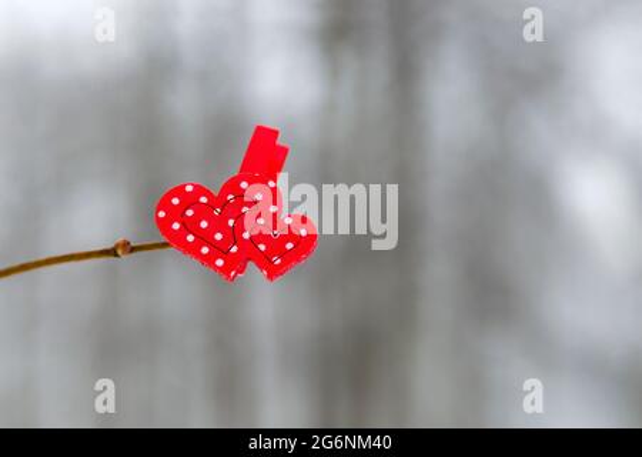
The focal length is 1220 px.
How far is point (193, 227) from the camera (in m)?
0.266
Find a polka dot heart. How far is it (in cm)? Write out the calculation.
Location: (238, 217)
Endpoints: (159, 229), (308, 219)
Span in pixels = √((308 − 159)² + (229 − 219)²) = 149 px
True span ≈ 3.3 cm
Distance = focal length × true span / span in pixels = 1220 × 3.3 / 149 = 27.0 cm
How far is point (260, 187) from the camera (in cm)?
26.6
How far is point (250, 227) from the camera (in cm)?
26.6
